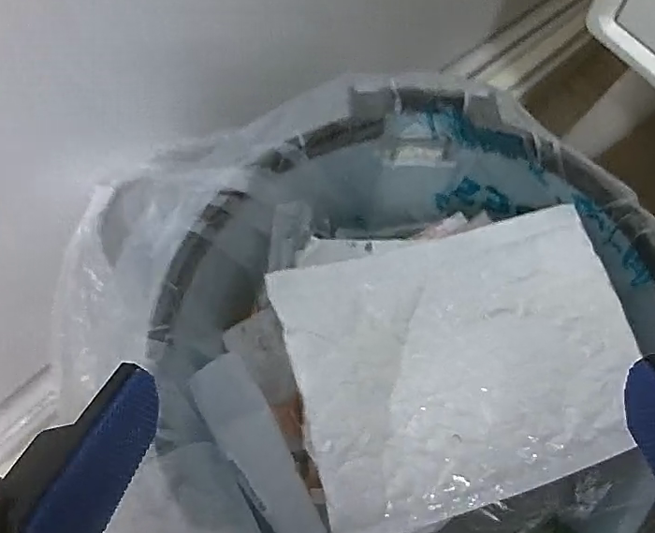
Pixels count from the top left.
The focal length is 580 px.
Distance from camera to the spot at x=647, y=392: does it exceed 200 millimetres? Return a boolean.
False

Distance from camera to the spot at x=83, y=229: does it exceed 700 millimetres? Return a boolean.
False

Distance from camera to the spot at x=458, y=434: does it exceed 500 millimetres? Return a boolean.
False

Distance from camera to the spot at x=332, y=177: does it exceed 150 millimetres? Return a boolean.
True

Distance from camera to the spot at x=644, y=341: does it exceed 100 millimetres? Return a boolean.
True

